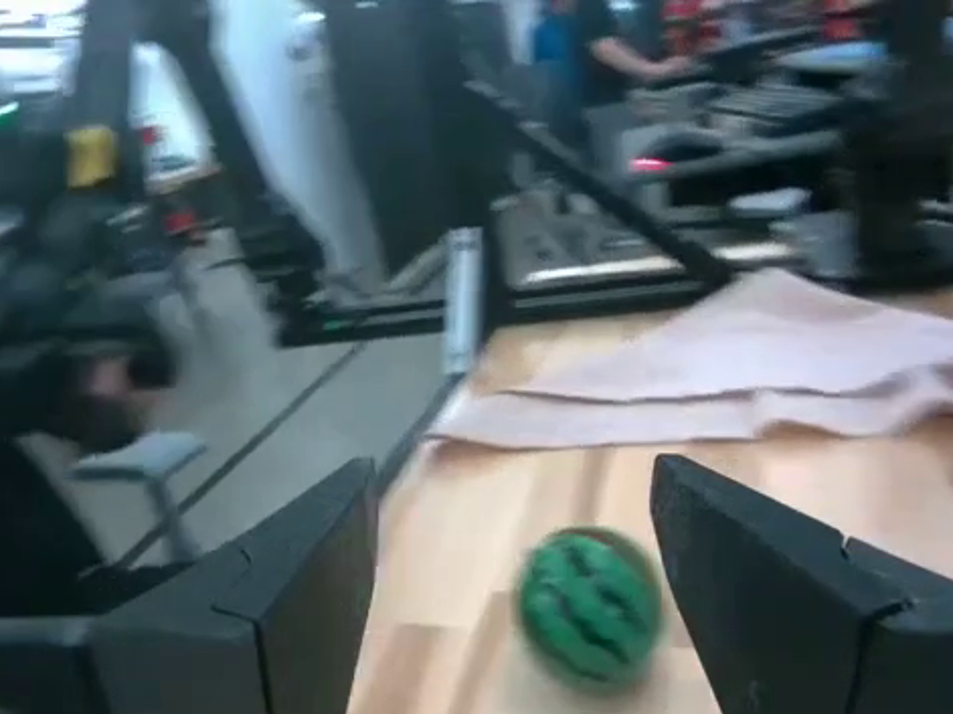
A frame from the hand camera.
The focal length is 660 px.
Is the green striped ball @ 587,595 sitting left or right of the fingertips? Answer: right
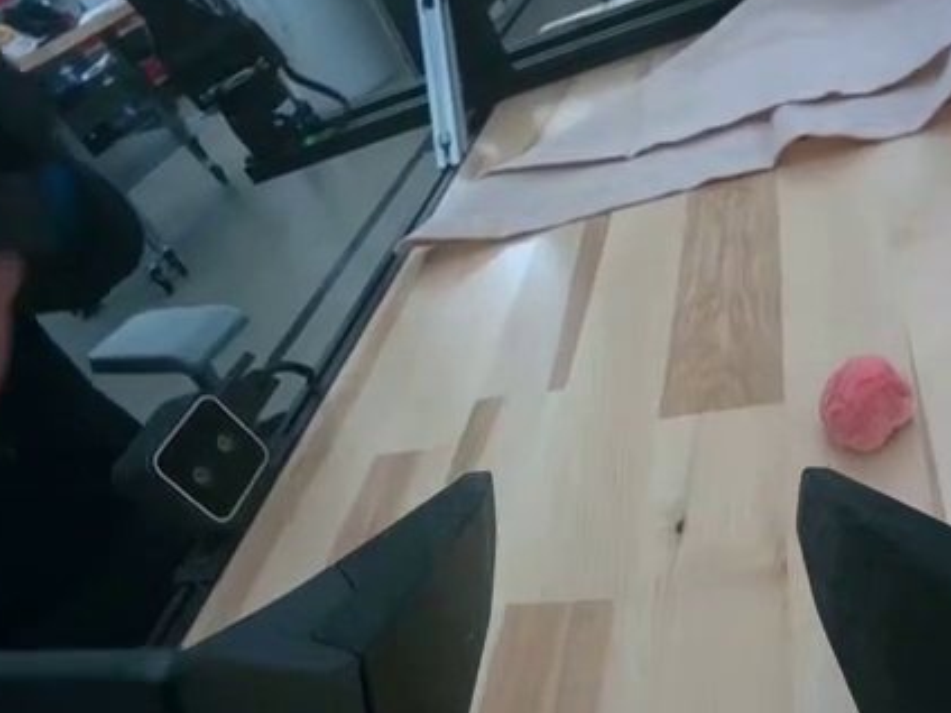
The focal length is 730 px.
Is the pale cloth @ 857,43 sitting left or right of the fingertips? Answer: right
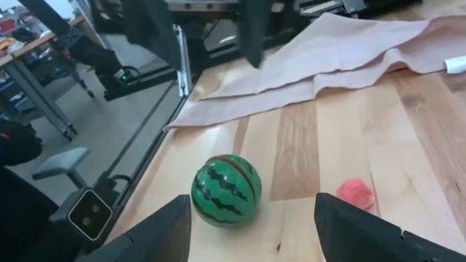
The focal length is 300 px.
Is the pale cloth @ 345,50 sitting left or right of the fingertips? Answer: right
